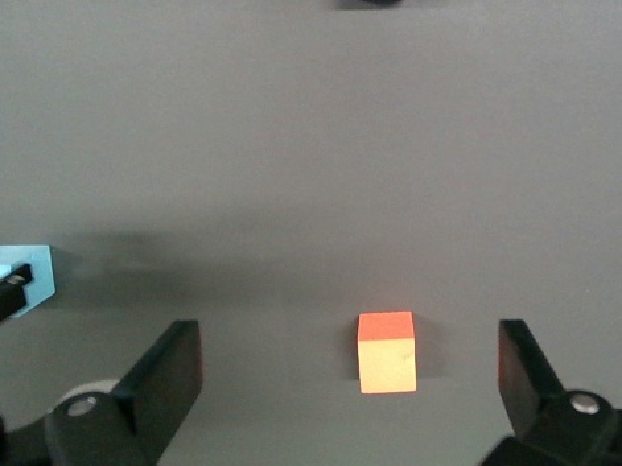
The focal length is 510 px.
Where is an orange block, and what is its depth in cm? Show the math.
Pixel: (387, 350)
Edges: (384, 312), (388, 394)
Size in pixels = sqrt((388 - 384)**2 + (394 - 312)**2) = 82 px
Real size ~ 8.6 cm
Depth = focal length * real size / size in pixels = 510 * 8.6 / 82 = 53.5 cm
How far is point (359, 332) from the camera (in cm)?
56.4
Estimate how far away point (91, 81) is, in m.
0.552
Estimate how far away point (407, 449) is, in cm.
63.3
